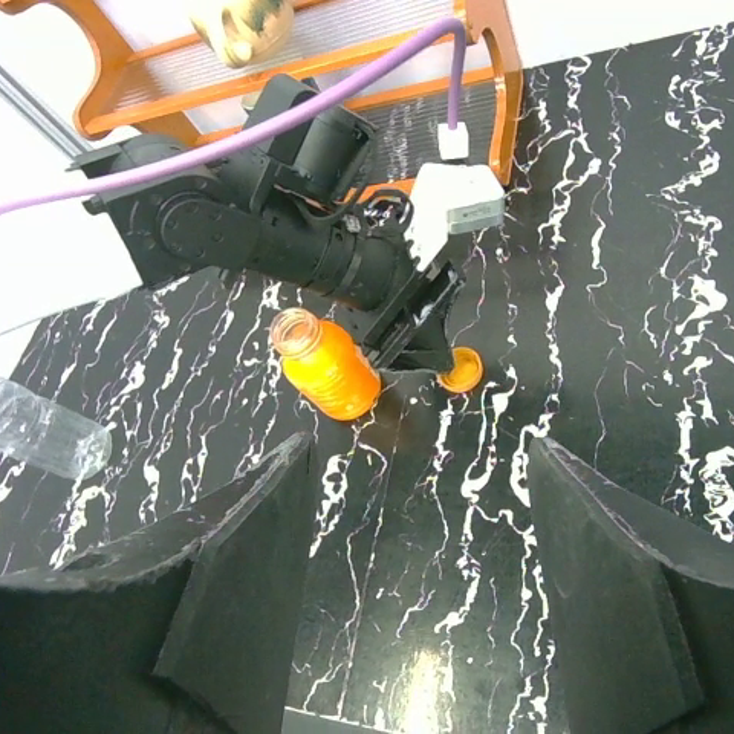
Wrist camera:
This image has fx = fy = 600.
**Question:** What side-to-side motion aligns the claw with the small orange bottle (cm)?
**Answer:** Taken left-right from the claw, the small orange bottle is located 7.8 cm to the left.

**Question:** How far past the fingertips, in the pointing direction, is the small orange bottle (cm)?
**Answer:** Moving straight along its axis, the tool tip reaches the level of the small orange bottle after 23.9 cm.

